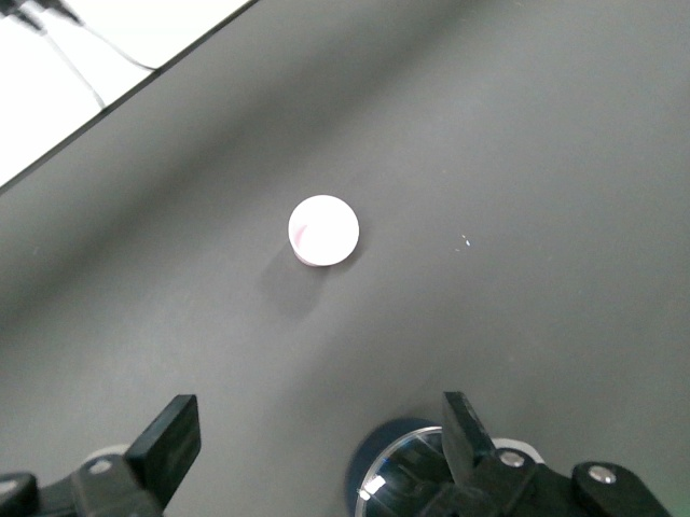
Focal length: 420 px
the spot at pixel x=562, y=292 observed depth	585 millimetres.
distance camera to the spot at pixel x=360, y=211	545 millimetres.
distance camera to the spot at pixel x=535, y=366	558 millimetres.
the spot at pixel x=360, y=211 to the spot at pixel x=535, y=366 dist	313 millimetres.
farther item, the spot at pixel x=569, y=218 vs the spot at pixel x=325, y=352	The spot at pixel x=569, y=218.
